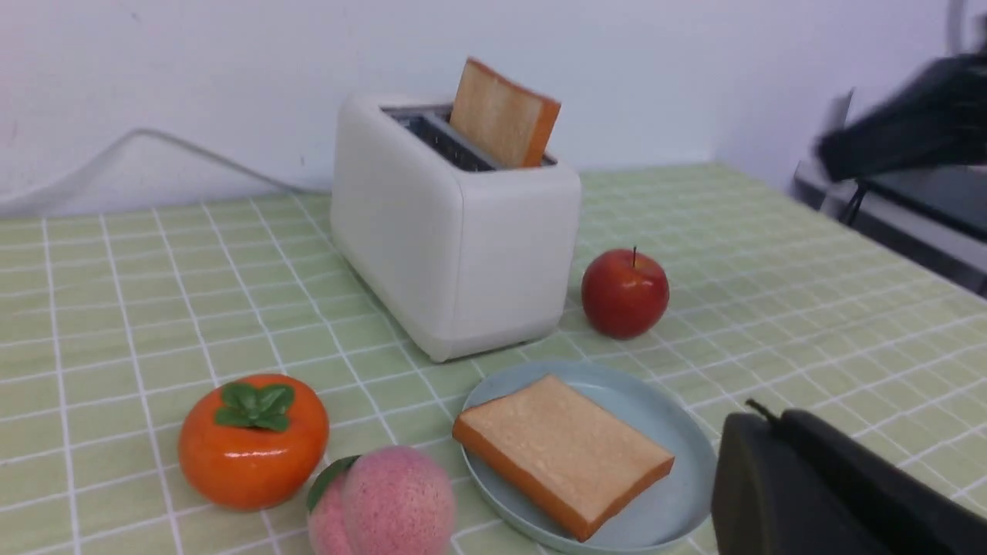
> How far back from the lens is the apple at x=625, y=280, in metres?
Approx. 0.613 metres
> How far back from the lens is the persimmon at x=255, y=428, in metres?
Approx. 0.403 metres
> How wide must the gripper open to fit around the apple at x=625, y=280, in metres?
Approx. 0.078 metres
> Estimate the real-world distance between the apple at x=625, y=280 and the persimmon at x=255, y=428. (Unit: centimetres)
Approx. 34.0 centimetres
